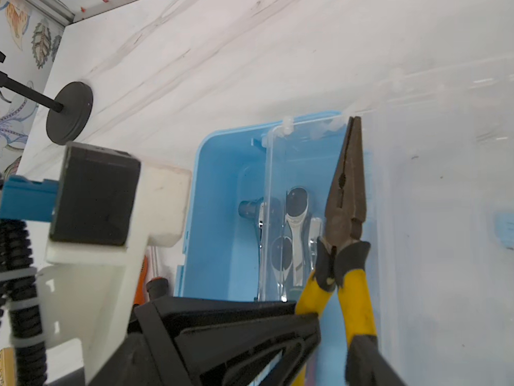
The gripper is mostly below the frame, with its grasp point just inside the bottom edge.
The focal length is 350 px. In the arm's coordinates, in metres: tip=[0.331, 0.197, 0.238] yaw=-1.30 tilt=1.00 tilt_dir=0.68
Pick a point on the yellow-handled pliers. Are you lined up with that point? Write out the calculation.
Yellow-handled pliers: pixel (343, 251)
Where the gripper would land, going straight down: (390, 335)
Gap right in the picture ≈ 0.008 m (as if seen from straight overhead; perspective puts the point's pixel left of the landing spot)
Gap up in the picture ≈ 0.039 m
Picture right, in the arm's axes = (cos(yaw), sin(yaw)) = (cos(-1.30), sin(-1.30)) = (0.267, -0.964)
Picture up, in the arm's axes = (-sin(yaw), cos(yaw)) = (0.964, 0.267)
Move = gap right · picture right + gap up · picture up = 0.008 · (0.267, -0.964) + 0.039 · (0.964, 0.267) = (0.040, 0.003) m
New position = tip + move = (0.331, 0.197) + (0.040, 0.003) = (0.371, 0.200) m
Distance to move = √(0.040² + 0.003²) = 0.040 m
Lined up (within 0.02 m)? 0.040 ≥ 0.02, so no
